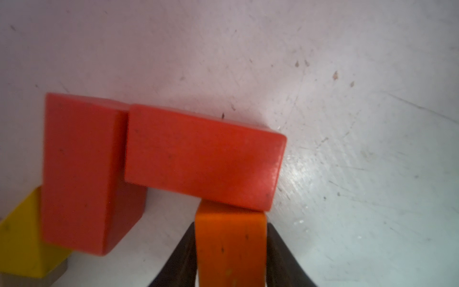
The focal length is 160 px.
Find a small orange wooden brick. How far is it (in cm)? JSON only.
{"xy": [231, 248], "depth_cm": 6.5}
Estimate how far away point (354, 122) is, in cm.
8.2
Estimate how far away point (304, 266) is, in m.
0.098
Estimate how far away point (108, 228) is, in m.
0.066
